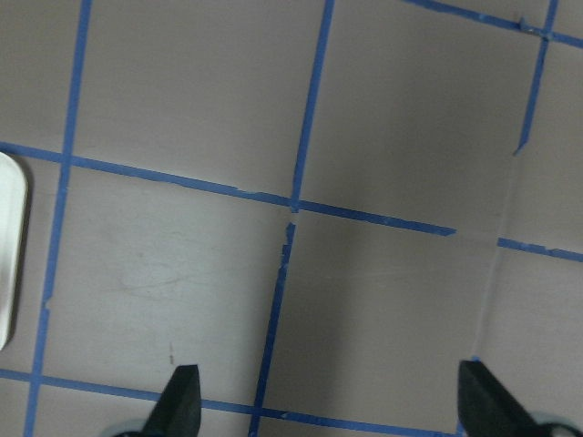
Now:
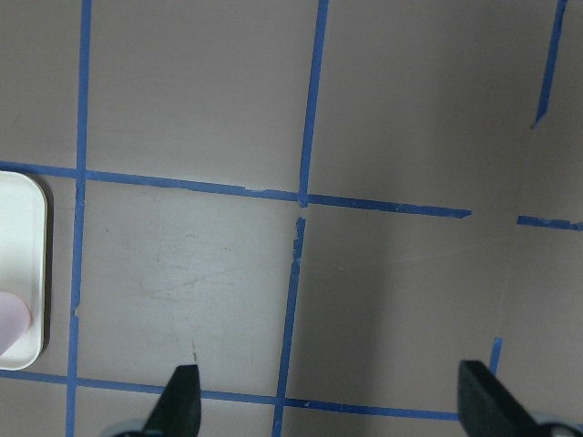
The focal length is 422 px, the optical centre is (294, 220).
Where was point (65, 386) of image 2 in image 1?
[27, 384]
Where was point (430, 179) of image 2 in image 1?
[419, 195]
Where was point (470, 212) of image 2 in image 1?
[454, 231]
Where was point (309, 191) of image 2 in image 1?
[301, 197]
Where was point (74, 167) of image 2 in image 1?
[60, 151]
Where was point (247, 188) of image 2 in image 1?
[239, 189]
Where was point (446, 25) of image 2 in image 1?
[445, 50]
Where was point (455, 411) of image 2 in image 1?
[427, 426]
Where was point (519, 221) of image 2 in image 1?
[499, 243]
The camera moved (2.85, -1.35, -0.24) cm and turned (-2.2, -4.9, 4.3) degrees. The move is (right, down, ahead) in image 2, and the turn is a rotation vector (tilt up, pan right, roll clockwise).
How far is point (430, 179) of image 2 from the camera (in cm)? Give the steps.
Match in image 1: (419, 195)
Lens distortion: small
Corrected for the turn = (419, 195) rotated by (2.2, 4.9, -4.3) degrees = (457, 167)
Parallax in x = 457 − 430 = 27 px
Pixels from centre = 457 − 294 = 163 px
Depth = (focal length × move right − pixels from centre × move ahead) ÷ parallax = (422 × 2.85 − 163 × (-0.24)) ÷ 27 = (1202.7 − (-39.12)) ÷ 27 = 1241.82 ÷ 27 = 46.0 cm
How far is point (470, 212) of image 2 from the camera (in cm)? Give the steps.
Match in image 1: (454, 231)
Lens distortion: small
Corrected for the turn = (454, 231) rotated by (2.2, 4.9, -4.3) degrees = (497, 201)
Parallax in x = 497 − 470 = 27 px
Pixels from centre = 497 − 294 = 203 px
Depth = (focal length × move right − pixels from centre × move ahead) ÷ parallax = (422 × 2.85 − 203 × (-0.24)) ÷ 27 = (1202.7 − (-48.72)) ÷ 27 = 1251.42 ÷ 27 = 46.3 cm
